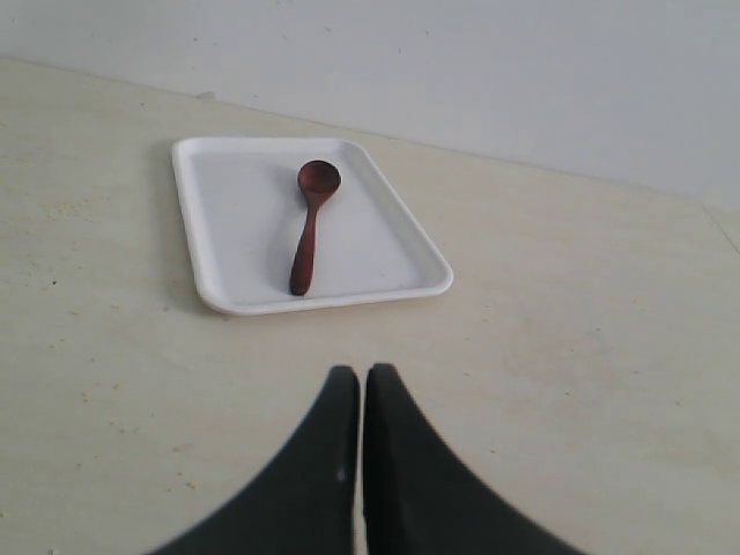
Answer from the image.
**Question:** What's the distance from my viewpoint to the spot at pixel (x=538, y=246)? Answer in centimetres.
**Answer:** 52.8

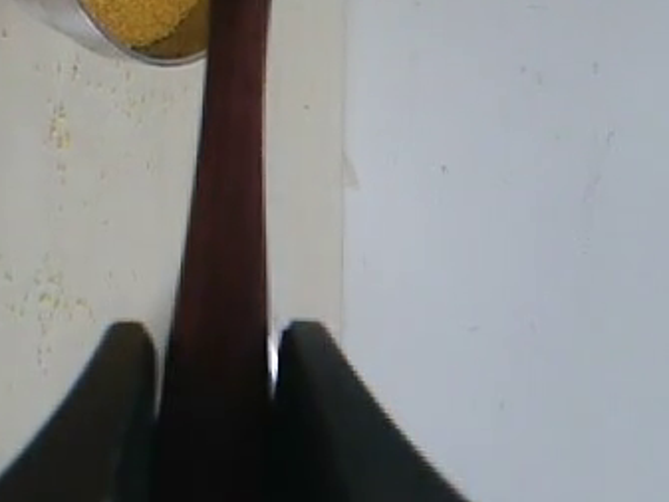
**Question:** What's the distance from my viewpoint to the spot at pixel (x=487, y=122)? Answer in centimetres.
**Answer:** 56.5

